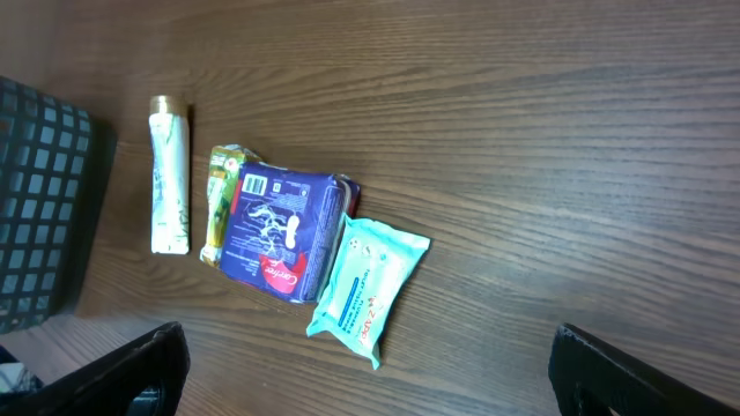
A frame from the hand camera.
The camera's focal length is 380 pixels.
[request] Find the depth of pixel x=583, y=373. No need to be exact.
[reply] 8cm
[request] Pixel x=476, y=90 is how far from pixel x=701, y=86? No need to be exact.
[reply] 16cm
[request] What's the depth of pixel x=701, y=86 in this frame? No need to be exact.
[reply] 27cm
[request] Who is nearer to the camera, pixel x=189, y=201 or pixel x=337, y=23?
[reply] pixel x=337, y=23
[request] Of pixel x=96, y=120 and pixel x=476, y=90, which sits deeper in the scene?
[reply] pixel x=96, y=120
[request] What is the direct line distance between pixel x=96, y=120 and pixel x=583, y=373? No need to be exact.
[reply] 73cm
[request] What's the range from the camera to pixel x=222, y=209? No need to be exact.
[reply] 41cm
